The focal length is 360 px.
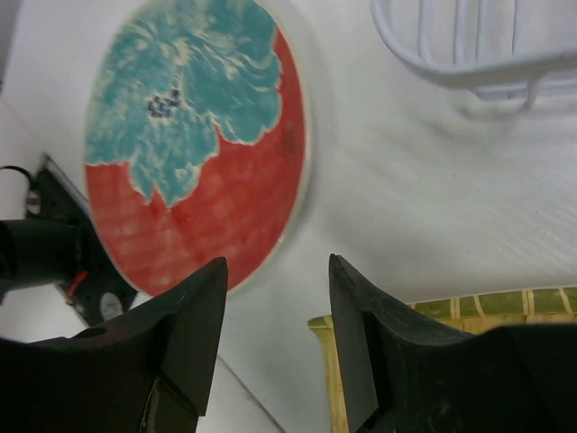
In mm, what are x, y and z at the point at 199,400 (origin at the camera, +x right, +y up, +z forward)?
(-26, -53, 103)

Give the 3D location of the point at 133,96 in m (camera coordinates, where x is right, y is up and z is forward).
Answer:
(-0.125, 0.097, 0.282)

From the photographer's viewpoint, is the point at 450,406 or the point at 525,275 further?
the point at 525,275

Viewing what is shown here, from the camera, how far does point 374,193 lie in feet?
0.625

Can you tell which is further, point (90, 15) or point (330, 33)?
point (90, 15)

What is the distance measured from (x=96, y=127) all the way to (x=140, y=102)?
51mm

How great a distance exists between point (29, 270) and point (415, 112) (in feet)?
1.033

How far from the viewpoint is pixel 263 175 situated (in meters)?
0.216

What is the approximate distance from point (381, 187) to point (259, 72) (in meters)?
0.101

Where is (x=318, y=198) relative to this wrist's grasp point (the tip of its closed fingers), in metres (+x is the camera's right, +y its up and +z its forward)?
(0.022, 0.031, 0.059)

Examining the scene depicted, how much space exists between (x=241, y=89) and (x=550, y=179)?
17.3 cm

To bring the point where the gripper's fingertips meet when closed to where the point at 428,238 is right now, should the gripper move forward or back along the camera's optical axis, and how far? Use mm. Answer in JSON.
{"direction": "forward", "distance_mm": 28}

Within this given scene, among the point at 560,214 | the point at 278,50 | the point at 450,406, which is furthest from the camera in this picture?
the point at 278,50

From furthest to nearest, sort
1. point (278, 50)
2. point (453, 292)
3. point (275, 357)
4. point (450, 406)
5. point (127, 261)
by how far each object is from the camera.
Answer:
point (127, 261) > point (275, 357) > point (278, 50) > point (453, 292) > point (450, 406)

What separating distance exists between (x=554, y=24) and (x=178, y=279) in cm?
25.3

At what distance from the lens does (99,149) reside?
0.298 meters

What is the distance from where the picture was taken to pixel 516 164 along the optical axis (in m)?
0.156

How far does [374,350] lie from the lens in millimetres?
72

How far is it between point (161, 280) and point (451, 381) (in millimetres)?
246

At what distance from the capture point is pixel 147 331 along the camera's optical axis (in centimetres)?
7.5

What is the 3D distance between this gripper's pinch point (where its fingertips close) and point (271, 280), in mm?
81

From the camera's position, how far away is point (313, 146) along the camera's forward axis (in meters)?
0.209

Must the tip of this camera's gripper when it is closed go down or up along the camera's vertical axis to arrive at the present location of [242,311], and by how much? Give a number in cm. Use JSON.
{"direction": "down", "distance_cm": 4.3}

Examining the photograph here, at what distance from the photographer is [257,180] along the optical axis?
0.220m

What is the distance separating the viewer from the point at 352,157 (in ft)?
0.644

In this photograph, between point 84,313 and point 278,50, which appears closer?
point 278,50

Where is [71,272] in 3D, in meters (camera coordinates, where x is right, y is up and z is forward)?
(-0.202, -0.050, 0.327)
